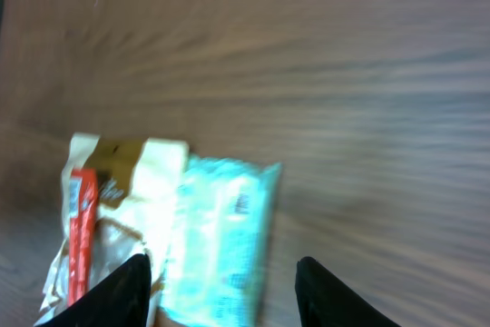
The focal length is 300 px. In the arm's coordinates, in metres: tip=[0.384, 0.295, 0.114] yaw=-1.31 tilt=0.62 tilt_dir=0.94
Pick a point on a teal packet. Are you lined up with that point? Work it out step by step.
Teal packet: pixel (220, 231)
Going straight down, the gripper lands at: (297, 219)
Gap right in the picture ≈ -0.051 m
Gap up in the picture ≈ -0.010 m
Picture right, in the arm's axes = (cos(yaw), sin(yaw)) = (cos(-1.31), sin(-1.31)) = (0.258, -0.966)
Picture up, in the arm's axes = (-sin(yaw), cos(yaw)) = (0.966, 0.258)
Move = gap right × picture right + gap up × picture up = -0.051 × (0.258, -0.966) + (-0.010) × (0.966, 0.258) = (-0.023, 0.047) m
Target = tip + move = (0.384, 0.295) + (-0.023, 0.047) = (0.361, 0.342) m
Distance to move = √((-0.023)² + 0.047²) = 0.052 m
Lined up (within 0.02 m)? 0.052 ≥ 0.02, so no
